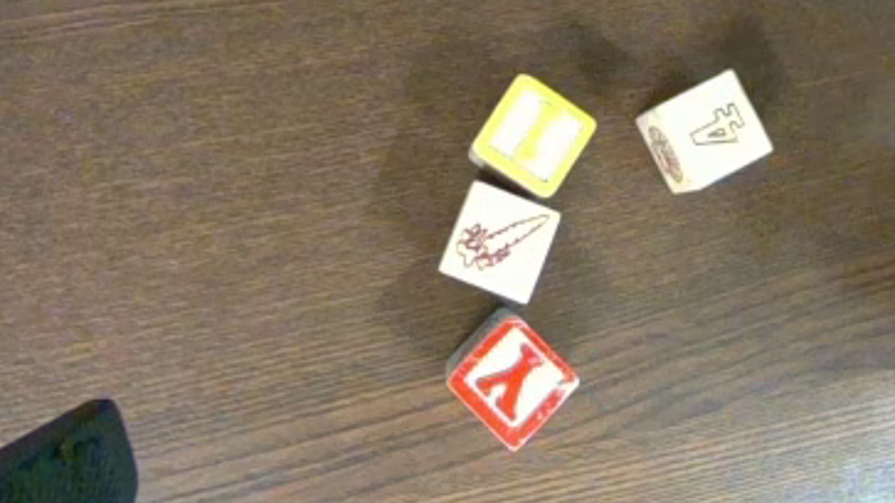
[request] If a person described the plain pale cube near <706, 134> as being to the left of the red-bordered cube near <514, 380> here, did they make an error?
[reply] yes
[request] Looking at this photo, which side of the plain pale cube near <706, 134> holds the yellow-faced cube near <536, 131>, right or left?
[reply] left
